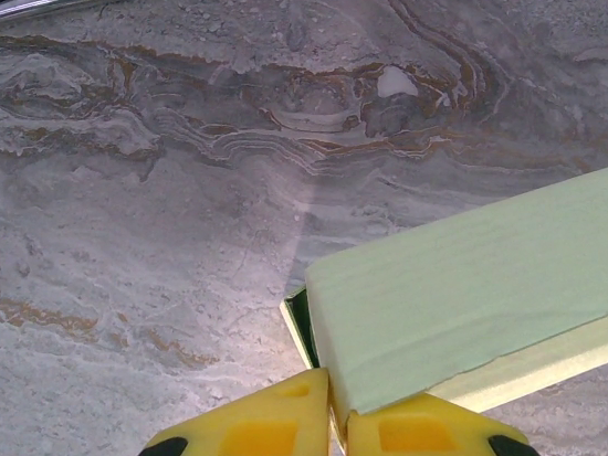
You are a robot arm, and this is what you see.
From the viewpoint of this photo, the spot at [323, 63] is 22.5 cm away.
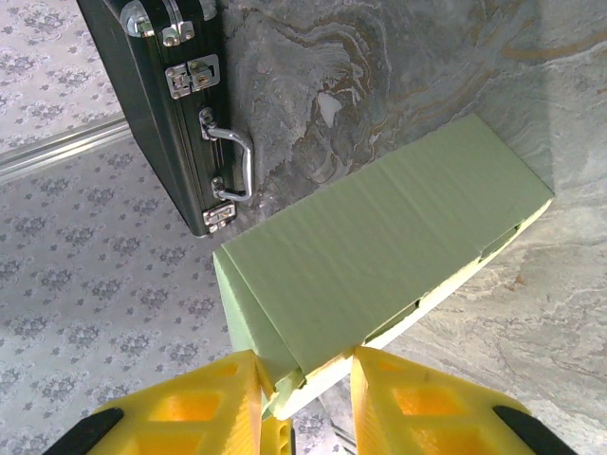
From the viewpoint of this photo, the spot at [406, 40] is 14.0 cm away.
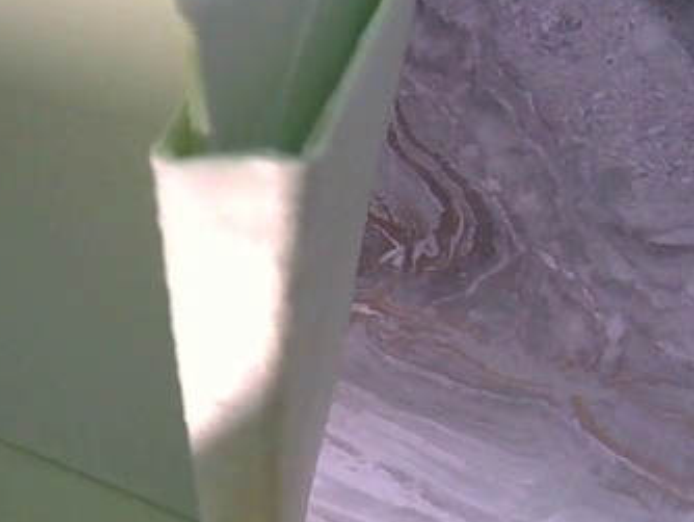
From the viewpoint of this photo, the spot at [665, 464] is 27.5 cm away.
